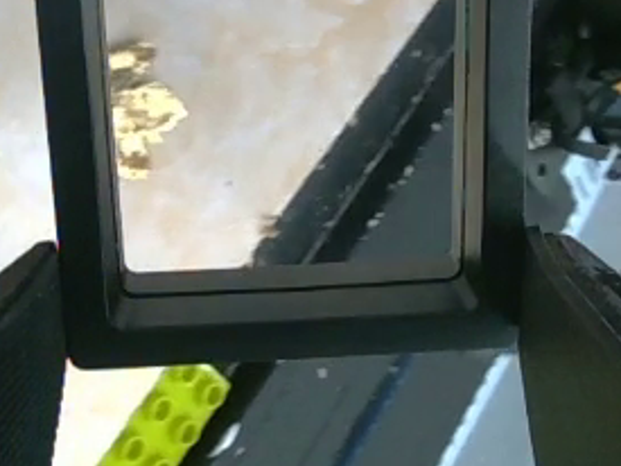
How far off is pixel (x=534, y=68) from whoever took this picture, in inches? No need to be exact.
Its depth is about 18 inches.

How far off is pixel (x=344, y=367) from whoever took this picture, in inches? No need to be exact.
Its depth is about 16 inches.

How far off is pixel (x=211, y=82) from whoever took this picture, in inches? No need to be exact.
Its depth is about 13 inches.

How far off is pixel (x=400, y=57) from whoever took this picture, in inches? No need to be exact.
Its depth is about 16 inches.

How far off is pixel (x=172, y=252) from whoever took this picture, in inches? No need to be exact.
Its depth is about 13 inches.

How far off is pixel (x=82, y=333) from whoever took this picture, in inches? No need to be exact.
Its depth is about 6 inches.

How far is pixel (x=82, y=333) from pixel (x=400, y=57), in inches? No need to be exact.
They're about 11 inches apart.

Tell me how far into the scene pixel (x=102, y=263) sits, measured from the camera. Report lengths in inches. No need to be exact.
It's about 6 inches away.

